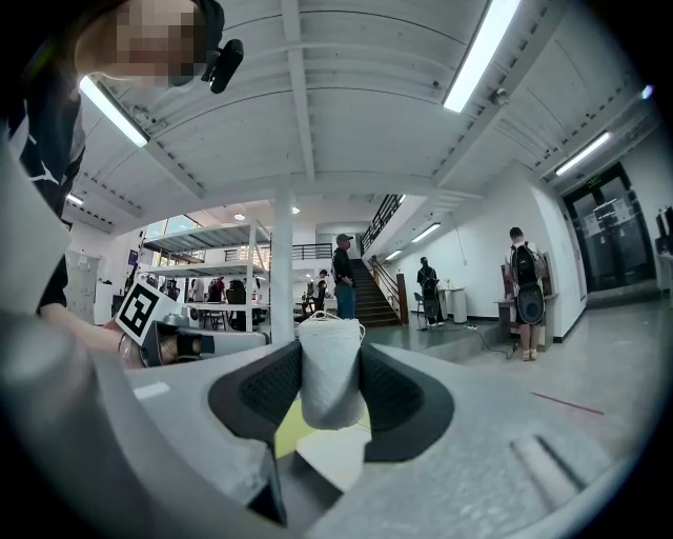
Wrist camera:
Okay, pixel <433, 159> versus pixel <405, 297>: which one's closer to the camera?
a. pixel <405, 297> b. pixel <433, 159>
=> b. pixel <433, 159>
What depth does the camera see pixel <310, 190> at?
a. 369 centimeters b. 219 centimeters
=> b. 219 centimeters
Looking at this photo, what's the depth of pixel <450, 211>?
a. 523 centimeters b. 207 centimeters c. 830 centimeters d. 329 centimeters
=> d. 329 centimeters
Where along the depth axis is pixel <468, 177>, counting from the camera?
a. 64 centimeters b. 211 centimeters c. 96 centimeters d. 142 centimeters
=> b. 211 centimeters
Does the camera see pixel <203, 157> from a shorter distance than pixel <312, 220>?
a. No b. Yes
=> b. Yes
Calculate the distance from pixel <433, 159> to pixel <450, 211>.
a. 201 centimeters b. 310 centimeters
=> a. 201 centimeters
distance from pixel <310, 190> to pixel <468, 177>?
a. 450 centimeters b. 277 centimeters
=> b. 277 centimeters
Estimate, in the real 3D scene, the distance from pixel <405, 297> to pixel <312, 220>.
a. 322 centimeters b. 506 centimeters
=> b. 506 centimeters
